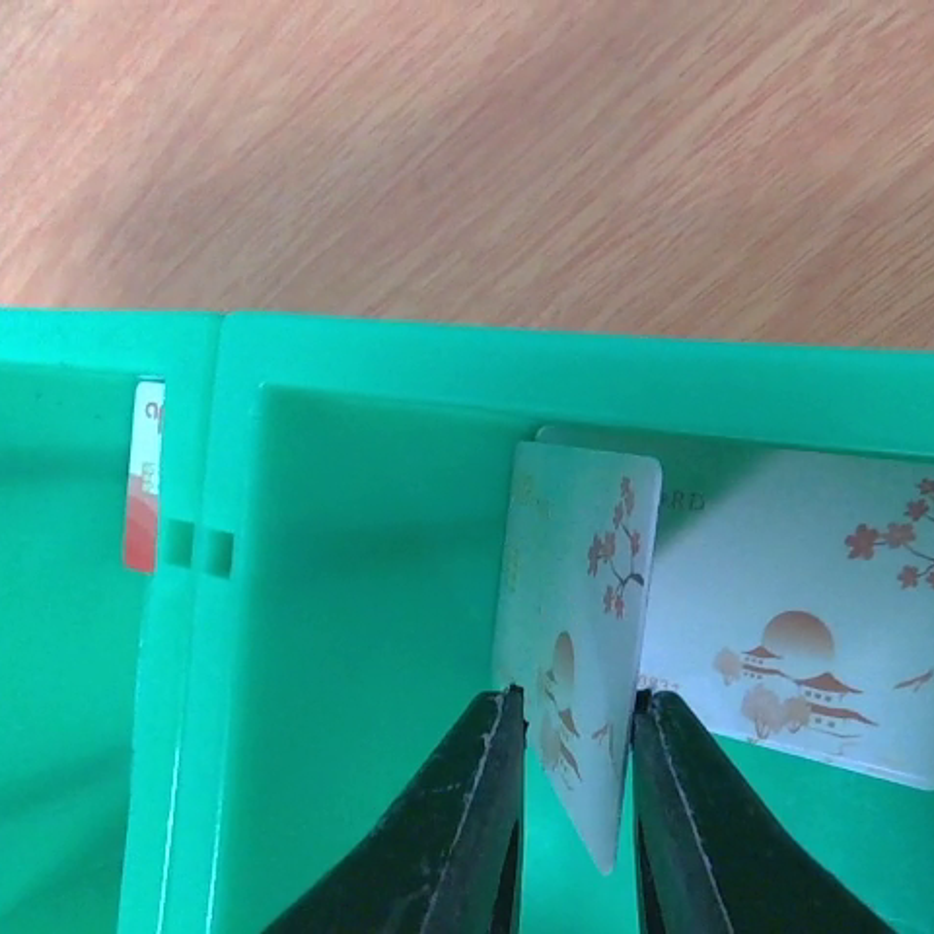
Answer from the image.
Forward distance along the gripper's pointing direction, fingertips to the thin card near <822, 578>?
about 0.042 m
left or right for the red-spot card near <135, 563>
left
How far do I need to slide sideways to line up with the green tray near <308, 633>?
0.042 m to the left
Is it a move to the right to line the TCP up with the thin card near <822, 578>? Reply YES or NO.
YES
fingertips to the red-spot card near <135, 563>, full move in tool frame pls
0.126 m to the left, 0.049 m down and 0.110 m forward
